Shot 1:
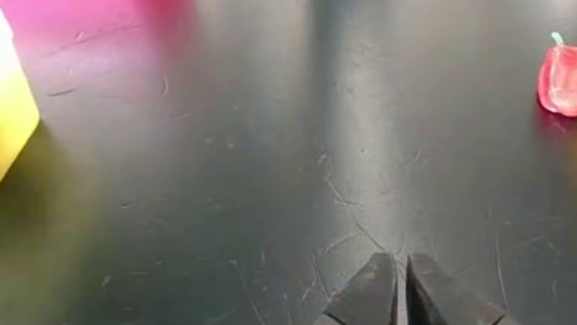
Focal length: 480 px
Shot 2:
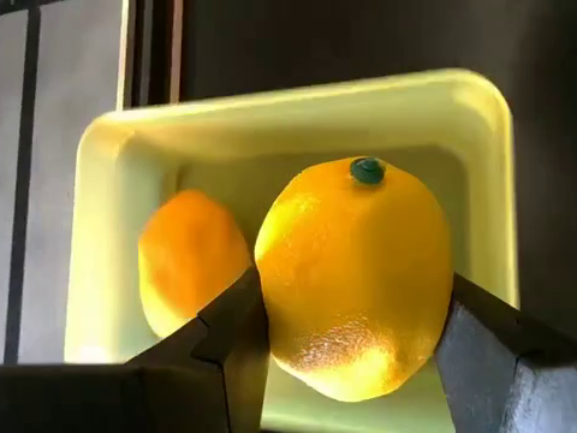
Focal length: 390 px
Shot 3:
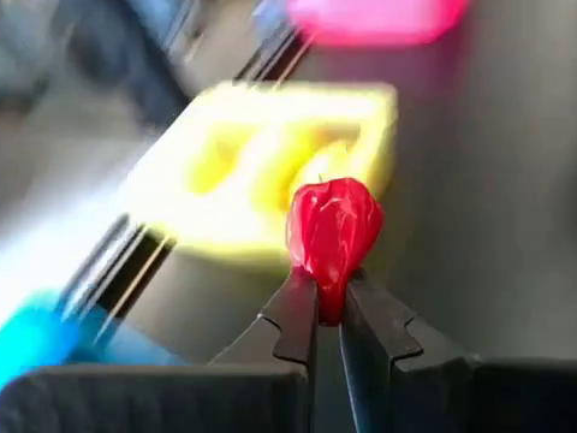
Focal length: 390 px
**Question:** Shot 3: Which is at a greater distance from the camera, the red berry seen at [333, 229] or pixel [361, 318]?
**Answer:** The red berry seen at [333, 229]

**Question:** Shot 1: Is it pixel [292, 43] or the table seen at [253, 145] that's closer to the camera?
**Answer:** The table seen at [253, 145]

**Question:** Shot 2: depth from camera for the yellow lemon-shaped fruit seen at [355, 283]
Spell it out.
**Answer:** Seventy-eight millimetres

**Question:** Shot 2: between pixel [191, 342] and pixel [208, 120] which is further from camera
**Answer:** Pixel [208, 120]

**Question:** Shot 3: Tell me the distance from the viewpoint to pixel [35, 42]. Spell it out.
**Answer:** Two thousand eight hundred fifty-five millimetres

